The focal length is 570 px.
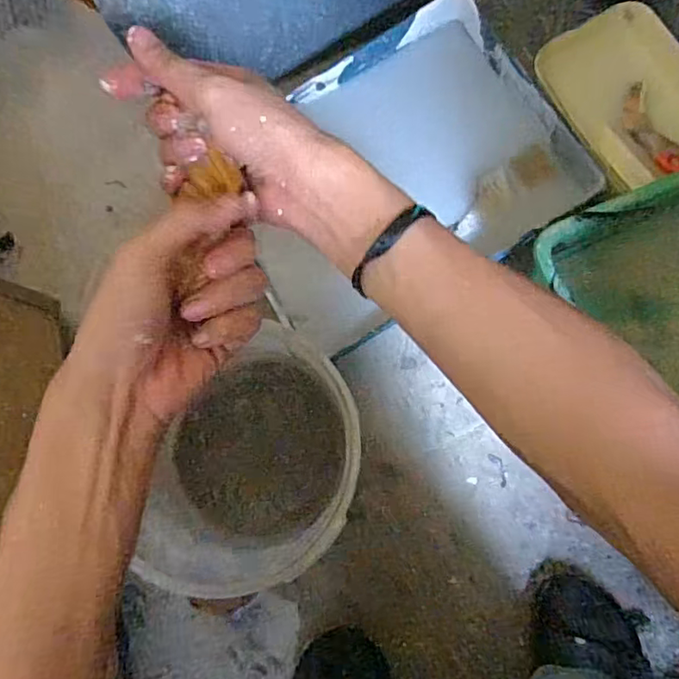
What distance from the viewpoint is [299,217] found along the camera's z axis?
0.340 metres

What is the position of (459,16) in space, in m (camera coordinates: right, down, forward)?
(0.135, -0.360, 0.608)

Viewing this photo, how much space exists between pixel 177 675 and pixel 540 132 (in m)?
0.685

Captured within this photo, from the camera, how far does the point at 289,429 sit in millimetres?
596

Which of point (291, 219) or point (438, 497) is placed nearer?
point (291, 219)

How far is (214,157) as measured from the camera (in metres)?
0.330

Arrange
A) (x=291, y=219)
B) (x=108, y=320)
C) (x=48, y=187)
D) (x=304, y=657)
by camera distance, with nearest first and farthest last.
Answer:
1. (x=108, y=320)
2. (x=291, y=219)
3. (x=304, y=657)
4. (x=48, y=187)

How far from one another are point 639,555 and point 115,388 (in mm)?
262

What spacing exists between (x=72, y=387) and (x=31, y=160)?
52.1 centimetres

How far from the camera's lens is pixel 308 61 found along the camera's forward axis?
67.7 centimetres

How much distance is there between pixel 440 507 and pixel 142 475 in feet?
1.298

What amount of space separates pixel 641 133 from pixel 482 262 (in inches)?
16.15

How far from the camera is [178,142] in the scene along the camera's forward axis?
33.1 cm

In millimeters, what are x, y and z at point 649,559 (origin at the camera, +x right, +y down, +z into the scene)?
(134, 94, 240)

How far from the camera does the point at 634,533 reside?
24.4cm

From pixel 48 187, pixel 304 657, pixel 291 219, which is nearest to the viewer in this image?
pixel 291 219

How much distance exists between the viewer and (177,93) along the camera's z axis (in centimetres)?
34.0

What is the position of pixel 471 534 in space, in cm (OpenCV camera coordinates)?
(14.5, 21.0, 61.4)

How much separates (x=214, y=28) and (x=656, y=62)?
1.514 ft

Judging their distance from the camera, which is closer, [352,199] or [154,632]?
[352,199]

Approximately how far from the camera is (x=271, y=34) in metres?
0.610

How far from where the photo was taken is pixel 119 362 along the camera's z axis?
0.986 ft

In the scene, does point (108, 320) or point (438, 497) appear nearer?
point (108, 320)
